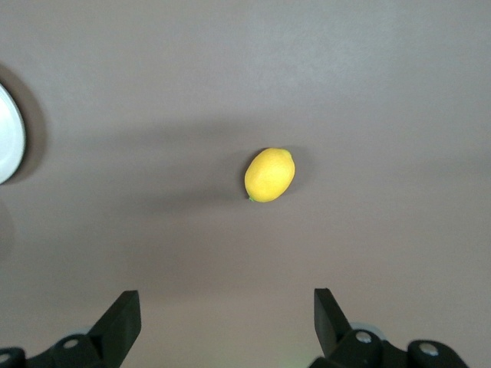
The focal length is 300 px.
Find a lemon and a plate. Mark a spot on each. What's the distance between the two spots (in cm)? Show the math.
Lemon: pixel (270, 174), depth ≈ 39.0 cm
Plate: pixel (12, 130), depth ≈ 42.3 cm
Difference in the image plane ≈ 37.4 cm
Depth difference = 42.3 - 39.0 = 3.3 cm
Total distance = √(difference in the image plane² + depth difference²) = √(37.4² + 3.3²) = 37.5 cm
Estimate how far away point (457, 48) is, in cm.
38.5
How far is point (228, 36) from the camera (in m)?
0.390
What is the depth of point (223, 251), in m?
0.482
